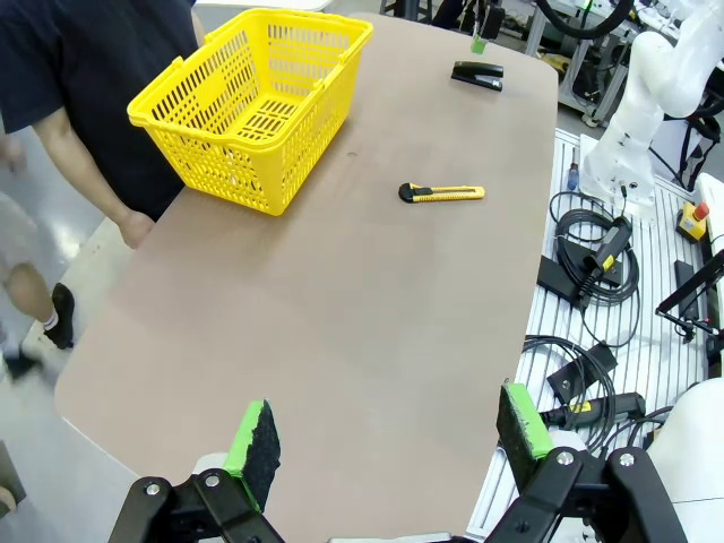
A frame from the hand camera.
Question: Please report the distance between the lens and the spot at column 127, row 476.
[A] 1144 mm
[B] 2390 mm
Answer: A

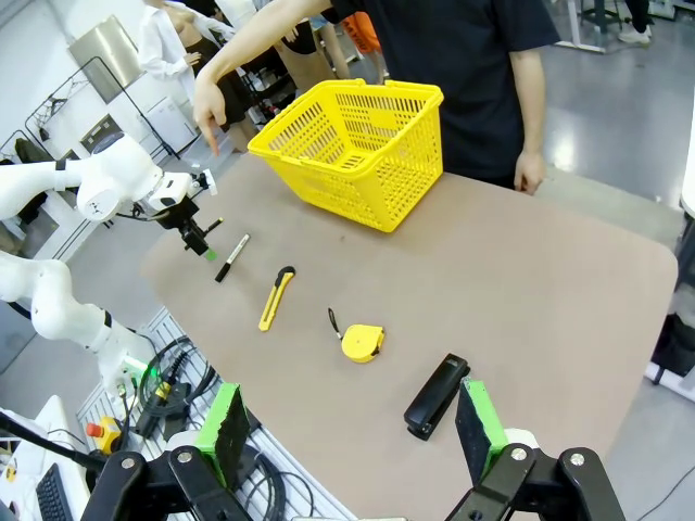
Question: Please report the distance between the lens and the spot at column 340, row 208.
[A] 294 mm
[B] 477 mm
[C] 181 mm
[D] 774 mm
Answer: D

